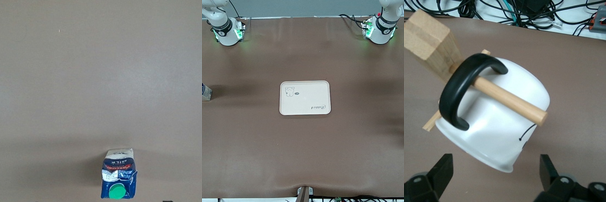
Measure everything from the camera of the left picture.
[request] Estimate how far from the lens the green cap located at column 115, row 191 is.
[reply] About 41.6 centimetres.
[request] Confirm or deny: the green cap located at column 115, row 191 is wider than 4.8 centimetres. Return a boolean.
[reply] False
